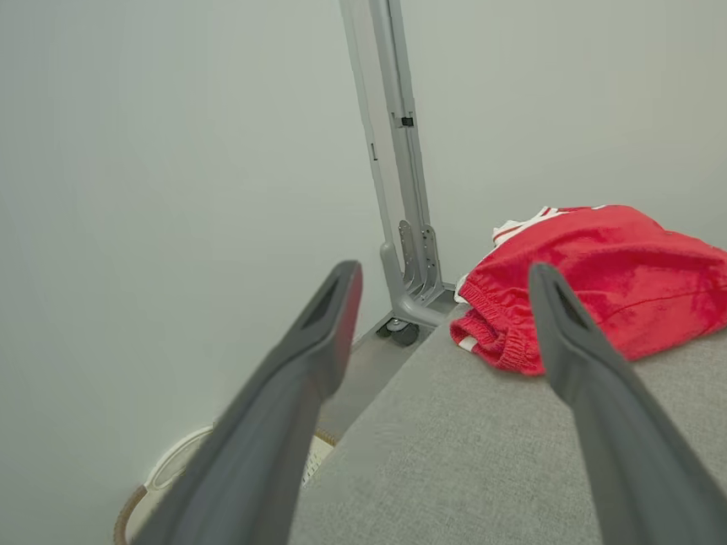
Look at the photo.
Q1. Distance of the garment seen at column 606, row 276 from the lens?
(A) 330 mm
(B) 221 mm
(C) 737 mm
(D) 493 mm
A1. (A) 330 mm

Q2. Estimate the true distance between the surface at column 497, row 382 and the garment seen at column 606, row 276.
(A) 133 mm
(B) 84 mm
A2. (A) 133 mm

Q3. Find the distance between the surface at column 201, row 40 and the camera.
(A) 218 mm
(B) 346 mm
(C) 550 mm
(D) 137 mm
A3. (C) 550 mm

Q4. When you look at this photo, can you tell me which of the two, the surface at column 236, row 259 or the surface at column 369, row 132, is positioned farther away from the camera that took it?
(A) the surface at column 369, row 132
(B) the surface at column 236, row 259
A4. (A) the surface at column 369, row 132

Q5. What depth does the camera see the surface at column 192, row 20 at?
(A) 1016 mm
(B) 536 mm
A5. (B) 536 mm

